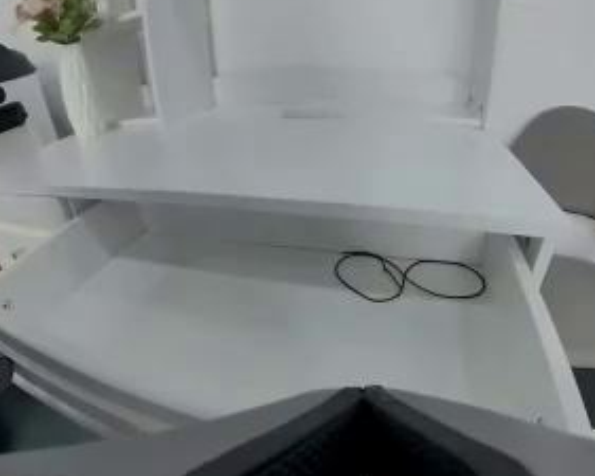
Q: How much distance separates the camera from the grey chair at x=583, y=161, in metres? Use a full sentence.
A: In this image, the depth of the grey chair at x=583, y=161 is roughly 0.598 metres.
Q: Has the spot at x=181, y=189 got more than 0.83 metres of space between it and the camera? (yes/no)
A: No
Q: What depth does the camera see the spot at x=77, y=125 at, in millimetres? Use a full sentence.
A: From where the picture was taken, the spot at x=77, y=125 is about 664 millimetres away.
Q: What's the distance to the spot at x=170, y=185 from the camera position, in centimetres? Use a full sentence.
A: From where the picture was taken, the spot at x=170, y=185 is about 35.2 centimetres away.
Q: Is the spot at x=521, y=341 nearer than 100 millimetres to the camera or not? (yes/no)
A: No
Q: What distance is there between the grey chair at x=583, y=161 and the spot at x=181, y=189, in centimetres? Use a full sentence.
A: The vector from the grey chair at x=583, y=161 to the spot at x=181, y=189 has a length of 88.4 centimetres.
